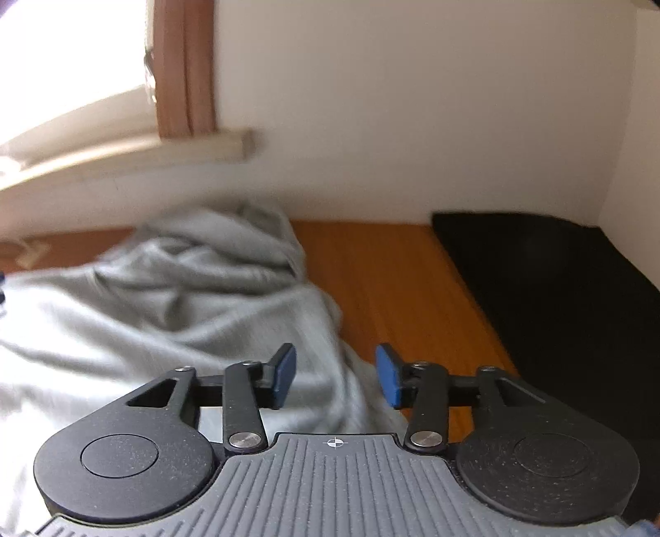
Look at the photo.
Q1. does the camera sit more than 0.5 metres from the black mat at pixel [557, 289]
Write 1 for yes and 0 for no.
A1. 0

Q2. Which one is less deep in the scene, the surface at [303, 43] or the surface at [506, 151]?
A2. The surface at [303, 43].

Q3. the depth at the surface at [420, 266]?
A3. 0.310 metres.

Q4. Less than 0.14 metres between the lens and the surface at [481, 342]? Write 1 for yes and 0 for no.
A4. 0

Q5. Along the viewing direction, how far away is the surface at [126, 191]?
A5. 0.329 metres.

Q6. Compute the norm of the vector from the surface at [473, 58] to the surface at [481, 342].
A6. 0.312 metres.

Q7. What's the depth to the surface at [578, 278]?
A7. 0.277 metres.

